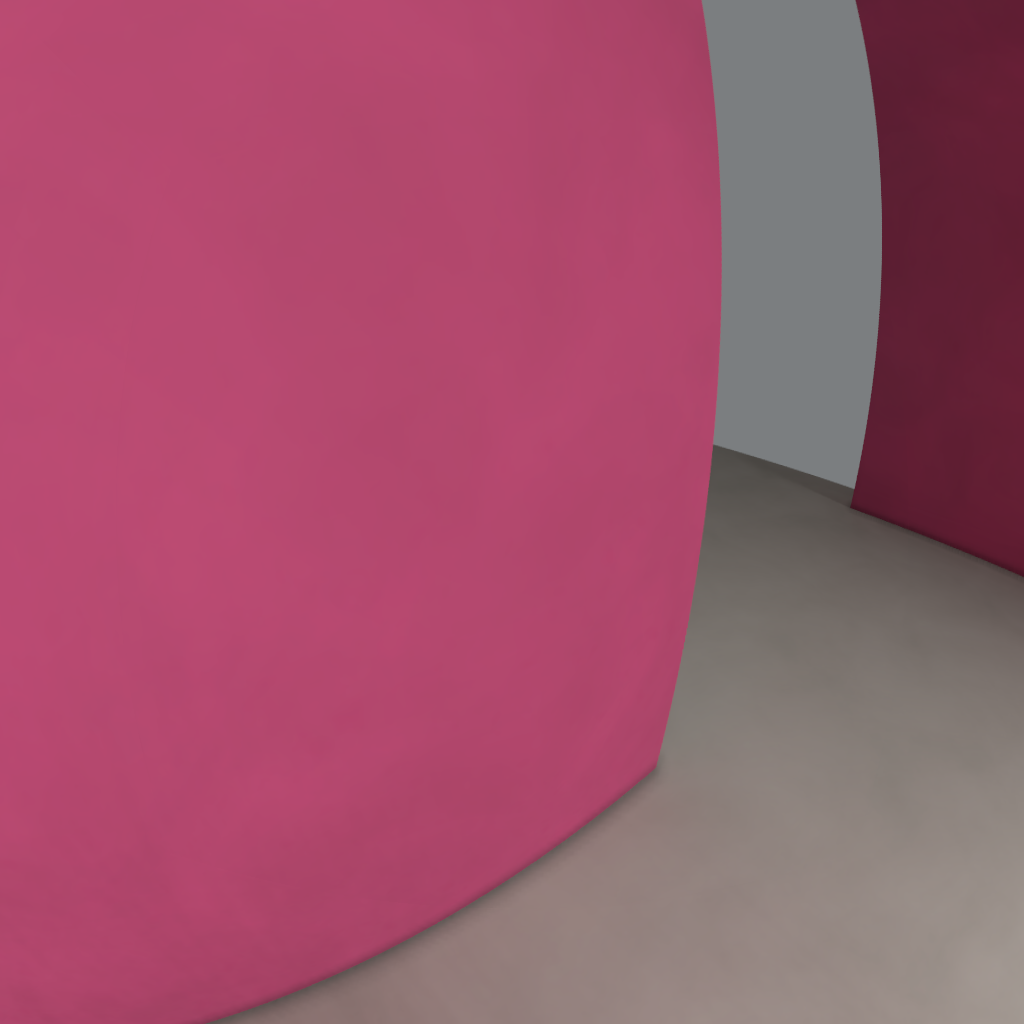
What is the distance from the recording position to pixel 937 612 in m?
1.122

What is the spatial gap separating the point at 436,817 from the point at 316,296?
0.516 metres

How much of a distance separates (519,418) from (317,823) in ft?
1.332

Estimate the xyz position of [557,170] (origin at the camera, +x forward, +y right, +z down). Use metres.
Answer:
(0.324, 0.035, -0.261)

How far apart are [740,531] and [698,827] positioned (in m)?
1.172

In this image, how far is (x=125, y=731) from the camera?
25.2 cm

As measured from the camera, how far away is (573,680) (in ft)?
1.802

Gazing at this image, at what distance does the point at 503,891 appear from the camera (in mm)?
638

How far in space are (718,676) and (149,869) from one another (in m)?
1.105

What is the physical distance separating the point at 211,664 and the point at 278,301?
0.768ft

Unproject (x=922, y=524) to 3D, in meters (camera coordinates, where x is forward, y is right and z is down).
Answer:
(1.523, 1.610, 0.049)

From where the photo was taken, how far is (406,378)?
1.030 feet

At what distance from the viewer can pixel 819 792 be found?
723mm

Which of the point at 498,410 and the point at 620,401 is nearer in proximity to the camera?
the point at 498,410

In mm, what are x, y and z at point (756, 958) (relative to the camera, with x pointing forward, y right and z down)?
(472, 359, 656)

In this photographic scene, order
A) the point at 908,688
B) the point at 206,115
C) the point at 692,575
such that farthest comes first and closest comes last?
the point at 908,688 → the point at 692,575 → the point at 206,115

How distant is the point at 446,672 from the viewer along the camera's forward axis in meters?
0.421

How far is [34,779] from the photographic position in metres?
0.207

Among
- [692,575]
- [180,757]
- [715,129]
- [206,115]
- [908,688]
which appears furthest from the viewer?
[908,688]

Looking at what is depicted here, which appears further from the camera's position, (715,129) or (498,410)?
(715,129)

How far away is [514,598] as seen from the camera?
1.454 ft

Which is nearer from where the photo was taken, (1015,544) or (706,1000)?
(706,1000)

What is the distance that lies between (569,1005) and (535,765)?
0.387 metres
